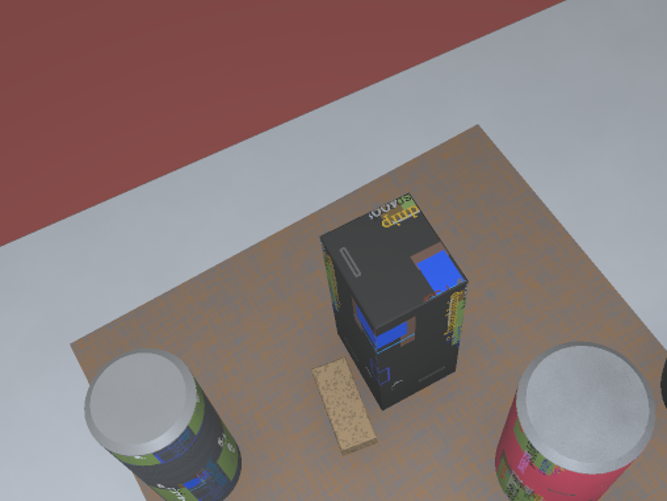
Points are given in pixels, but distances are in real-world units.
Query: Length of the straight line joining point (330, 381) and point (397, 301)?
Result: 4.9 inches
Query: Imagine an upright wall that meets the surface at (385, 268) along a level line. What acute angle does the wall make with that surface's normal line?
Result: 0 deg
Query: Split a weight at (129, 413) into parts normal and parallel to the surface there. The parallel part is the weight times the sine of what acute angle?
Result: 0 deg
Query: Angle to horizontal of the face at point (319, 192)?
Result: 0 deg
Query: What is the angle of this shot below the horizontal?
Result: 61 deg
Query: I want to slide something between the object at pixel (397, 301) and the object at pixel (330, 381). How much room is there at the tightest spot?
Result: 0.2 inches
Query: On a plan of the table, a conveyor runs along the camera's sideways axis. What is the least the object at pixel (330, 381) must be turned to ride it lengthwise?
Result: 71 deg
